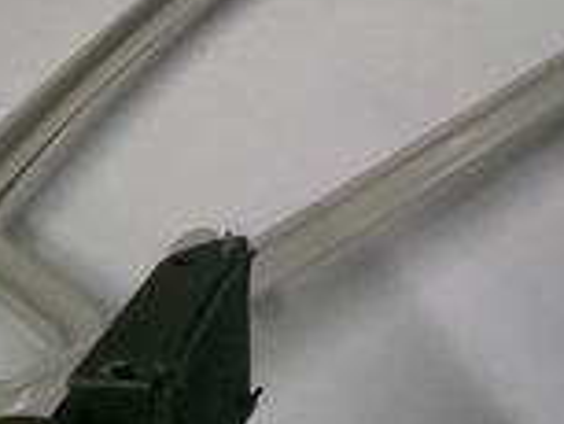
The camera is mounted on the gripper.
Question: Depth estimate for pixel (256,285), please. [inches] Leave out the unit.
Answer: 6.4

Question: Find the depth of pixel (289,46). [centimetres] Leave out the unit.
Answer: 19.9

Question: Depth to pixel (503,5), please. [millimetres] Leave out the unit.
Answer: 189

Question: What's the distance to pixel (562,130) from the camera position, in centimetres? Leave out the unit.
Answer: 16.7

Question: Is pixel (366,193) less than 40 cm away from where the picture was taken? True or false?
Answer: True

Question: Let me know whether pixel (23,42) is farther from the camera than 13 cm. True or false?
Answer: True

